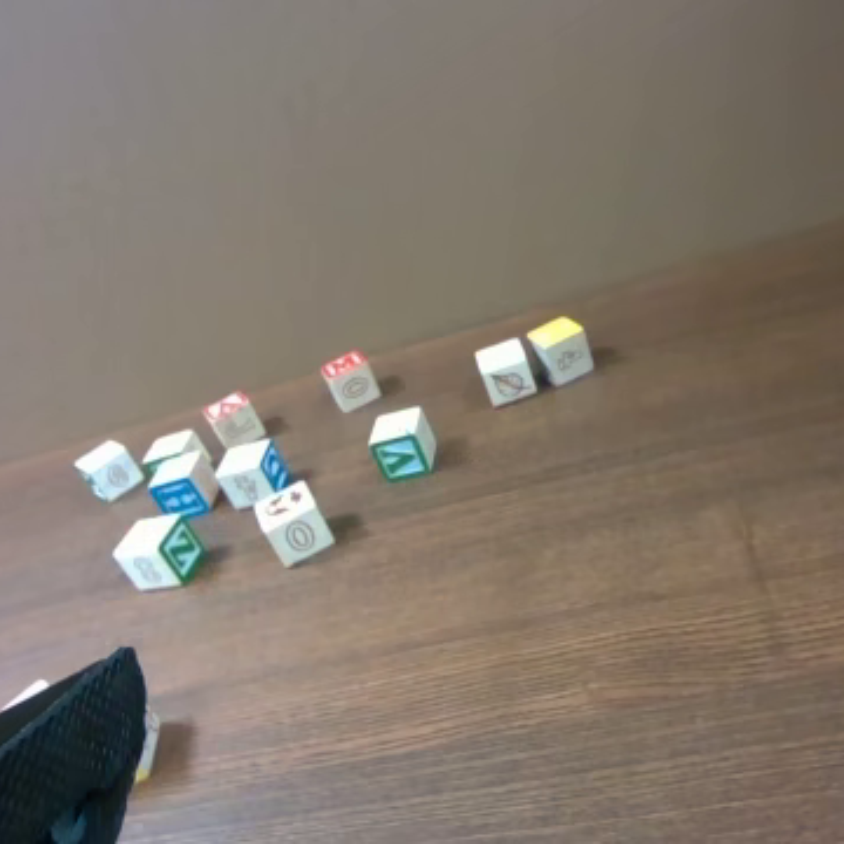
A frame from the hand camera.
<question>Identify whether the green-faced cube located at column 160, row 552 is left or right of the gripper in the image.</question>
<answer>left</answer>
<question>Are the gripper fingertips closer than 770 millimeters to the circle located at column 296, row 535?</question>
<answer>yep</answer>
<question>distance camera the green-faced cube located at column 160, row 552</question>
<answer>approximately 417 millimeters</answer>
